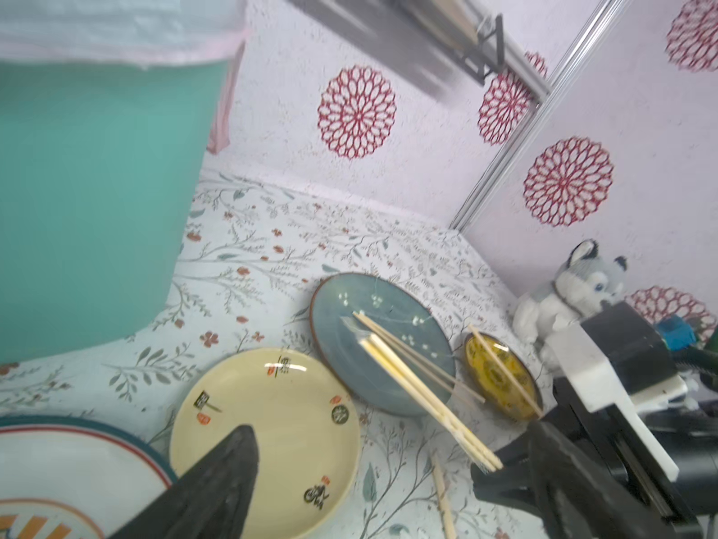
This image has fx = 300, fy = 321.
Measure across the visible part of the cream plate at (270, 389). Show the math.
Real size ≈ 14.5 cm
Edges: (206, 373), (336, 507)
Size in the image = √((336 - 206)² + (507 - 373)²) = 187 px
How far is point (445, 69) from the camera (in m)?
0.633
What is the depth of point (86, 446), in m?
0.184
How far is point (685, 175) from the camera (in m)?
0.605
